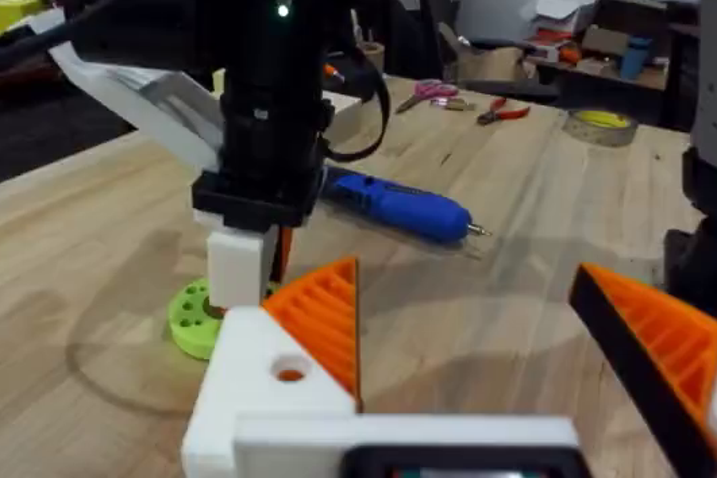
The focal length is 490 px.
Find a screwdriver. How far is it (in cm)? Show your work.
Location: (419, 212)
Endpoints: (400, 227), (413, 188)
Size in the image = sqrt((413 - 400)**2 + (227 - 188)**2) = 41 px
Actual size ~ 4.4 cm
Depth = focal length * actual size / size in the image = 490 * 4.4 / 41 = 52.6 cm
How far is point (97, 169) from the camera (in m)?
0.615
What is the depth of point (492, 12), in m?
2.415
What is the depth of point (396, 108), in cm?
85.8
